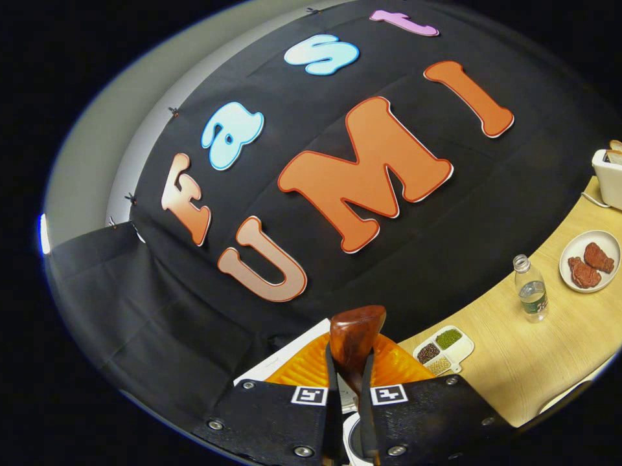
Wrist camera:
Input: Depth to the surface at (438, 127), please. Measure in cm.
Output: 37.2
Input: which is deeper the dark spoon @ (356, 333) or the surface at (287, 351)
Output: surface at (287, 351)
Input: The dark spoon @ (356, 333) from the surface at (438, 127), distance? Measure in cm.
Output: 53.0
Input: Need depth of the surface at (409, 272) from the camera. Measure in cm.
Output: 50.8
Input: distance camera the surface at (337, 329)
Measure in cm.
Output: 9.2
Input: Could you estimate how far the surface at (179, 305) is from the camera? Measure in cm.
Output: 68.1
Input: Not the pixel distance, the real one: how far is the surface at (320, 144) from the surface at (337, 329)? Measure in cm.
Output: 48.1
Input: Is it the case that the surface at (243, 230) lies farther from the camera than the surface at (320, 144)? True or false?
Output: True.
